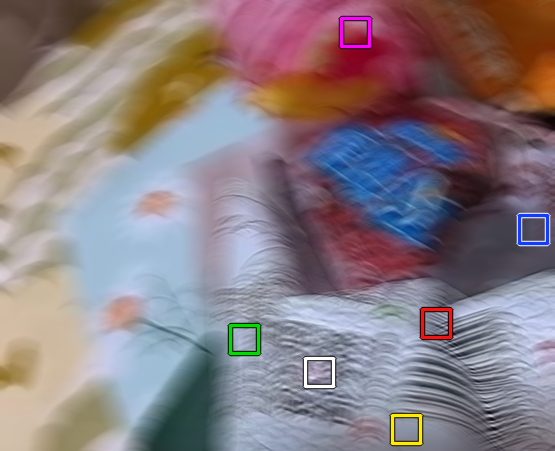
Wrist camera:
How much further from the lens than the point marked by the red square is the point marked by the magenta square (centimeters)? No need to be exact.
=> 9 centimetres
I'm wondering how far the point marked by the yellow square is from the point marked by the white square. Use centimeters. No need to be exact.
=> 2 centimetres
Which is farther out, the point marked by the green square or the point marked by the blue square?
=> the point marked by the blue square
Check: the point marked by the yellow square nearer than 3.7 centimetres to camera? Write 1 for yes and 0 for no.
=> 0
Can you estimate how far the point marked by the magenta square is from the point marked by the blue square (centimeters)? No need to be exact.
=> 9 centimetres
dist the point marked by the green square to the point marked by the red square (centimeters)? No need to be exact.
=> 4 centimetres
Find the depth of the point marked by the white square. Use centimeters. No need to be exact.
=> 8 centimetres
